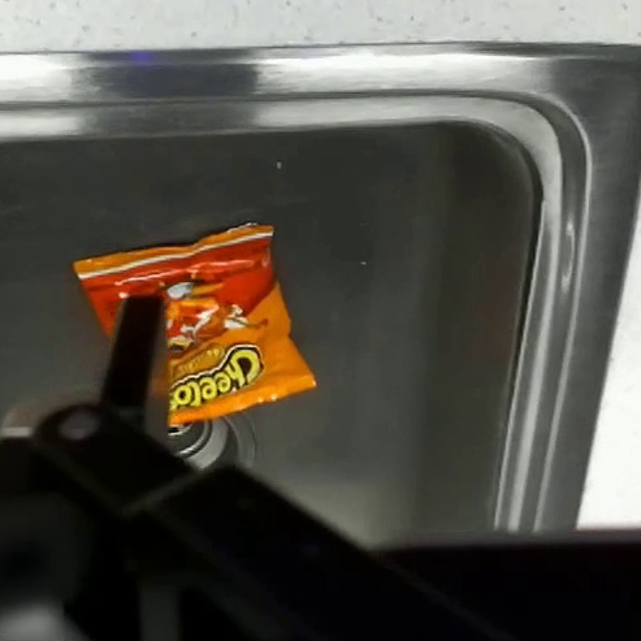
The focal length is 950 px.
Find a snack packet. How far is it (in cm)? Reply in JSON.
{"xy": [238, 367], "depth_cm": 60.4}
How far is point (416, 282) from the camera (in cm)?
62.6
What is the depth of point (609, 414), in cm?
53.7
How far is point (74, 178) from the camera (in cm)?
56.7
